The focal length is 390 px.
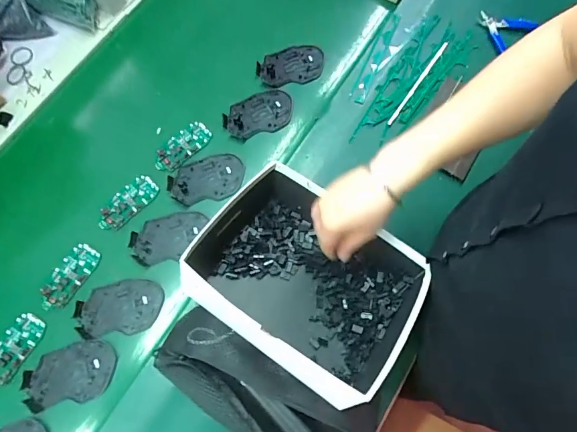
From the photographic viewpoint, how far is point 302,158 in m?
0.601

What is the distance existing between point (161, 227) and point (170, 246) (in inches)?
1.24

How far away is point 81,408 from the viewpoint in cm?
50.1

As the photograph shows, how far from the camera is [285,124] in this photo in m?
0.618

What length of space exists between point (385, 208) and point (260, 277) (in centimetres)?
19.6

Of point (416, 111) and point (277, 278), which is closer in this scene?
point (277, 278)

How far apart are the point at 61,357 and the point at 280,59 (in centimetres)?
55.2

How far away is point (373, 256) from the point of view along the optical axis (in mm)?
528

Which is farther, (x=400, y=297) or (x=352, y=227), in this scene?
(x=400, y=297)

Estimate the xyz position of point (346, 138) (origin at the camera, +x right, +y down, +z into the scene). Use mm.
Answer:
(90, -121, 614)

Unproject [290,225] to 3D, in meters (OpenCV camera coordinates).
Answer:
(0.003, 0.013, 0.552)

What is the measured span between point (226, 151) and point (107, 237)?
0.707 ft

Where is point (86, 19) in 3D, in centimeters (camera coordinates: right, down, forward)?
(-33.0, -32.0, 64.0)

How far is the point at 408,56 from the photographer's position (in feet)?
2.169

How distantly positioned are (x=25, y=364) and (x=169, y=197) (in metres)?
0.288

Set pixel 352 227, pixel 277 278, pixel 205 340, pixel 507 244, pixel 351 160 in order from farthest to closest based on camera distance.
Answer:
pixel 351 160 → pixel 277 278 → pixel 205 340 → pixel 352 227 → pixel 507 244

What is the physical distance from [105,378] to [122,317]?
0.078 metres

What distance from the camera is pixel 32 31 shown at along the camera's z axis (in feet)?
2.130

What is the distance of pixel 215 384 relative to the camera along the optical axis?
44.6 cm

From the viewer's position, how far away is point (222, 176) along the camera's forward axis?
590 mm

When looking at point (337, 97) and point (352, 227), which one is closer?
point (352, 227)

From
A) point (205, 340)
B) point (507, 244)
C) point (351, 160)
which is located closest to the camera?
point (507, 244)

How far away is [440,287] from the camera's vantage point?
410 millimetres
